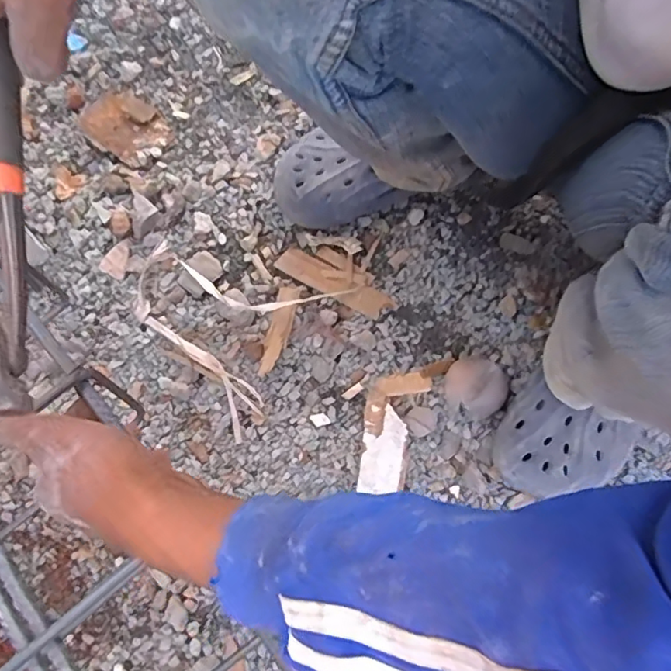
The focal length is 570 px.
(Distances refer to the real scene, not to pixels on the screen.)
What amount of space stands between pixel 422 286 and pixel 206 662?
0.422 m

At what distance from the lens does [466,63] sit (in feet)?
1.052

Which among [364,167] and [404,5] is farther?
[364,167]

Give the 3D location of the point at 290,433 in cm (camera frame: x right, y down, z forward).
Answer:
(-4.6, 9.9, 56.1)

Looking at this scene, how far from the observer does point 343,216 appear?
0.613 metres

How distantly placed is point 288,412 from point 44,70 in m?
0.377

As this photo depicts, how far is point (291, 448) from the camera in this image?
21.80 inches

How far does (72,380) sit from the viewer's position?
0.353 meters

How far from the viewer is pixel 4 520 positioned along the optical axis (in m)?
0.529

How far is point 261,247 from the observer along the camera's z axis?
2.081ft

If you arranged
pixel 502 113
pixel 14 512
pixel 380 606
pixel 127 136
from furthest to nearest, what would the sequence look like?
pixel 127 136, pixel 14 512, pixel 502 113, pixel 380 606

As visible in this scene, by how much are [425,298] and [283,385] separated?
6.94 inches

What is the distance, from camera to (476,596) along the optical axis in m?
0.183

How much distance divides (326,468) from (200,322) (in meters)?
0.201

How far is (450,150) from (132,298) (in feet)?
1.156

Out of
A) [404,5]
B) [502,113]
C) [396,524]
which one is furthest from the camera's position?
[502,113]

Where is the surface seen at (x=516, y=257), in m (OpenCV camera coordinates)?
(0.186, -0.079, 0.612)

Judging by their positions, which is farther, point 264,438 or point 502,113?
point 264,438

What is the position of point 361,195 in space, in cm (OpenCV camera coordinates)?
(2.5, -14.1, 59.7)

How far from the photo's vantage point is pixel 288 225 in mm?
642

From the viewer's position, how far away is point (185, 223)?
626 millimetres

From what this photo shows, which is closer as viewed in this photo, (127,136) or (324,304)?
(324,304)

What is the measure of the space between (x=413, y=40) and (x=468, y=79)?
4.9cm
